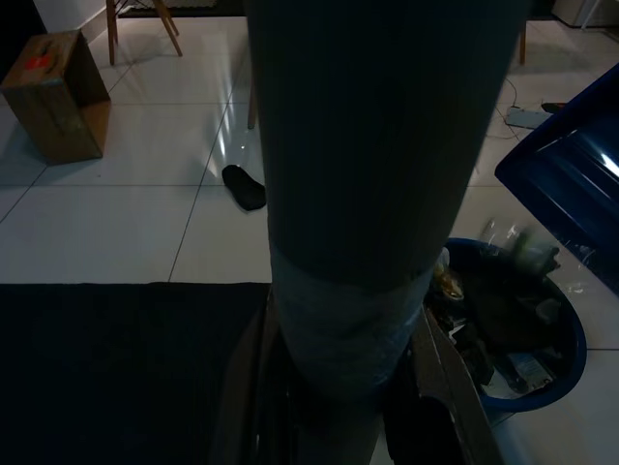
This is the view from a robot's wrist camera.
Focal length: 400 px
1. Can you tell how far pixel (403,330) is from the camera? [centimetres]
6.3 cm
2. distance from pixel (370,367) to pixel (164,227)? [centimetres]
100.4 cm
3. Which has the larger distance to the camera, pixel (57,57) or pixel (370,367)?
pixel (57,57)
4. Tell me which of pixel (164,227) and pixel (545,355) sits nearer to the lens.
pixel (545,355)
5. Which is further off, pixel (597,187) or pixel (434,307)?
pixel (434,307)
6. How far apart, point to point, are pixel (57,57) and pixel (597,187)? [centimetres]
134.7 cm
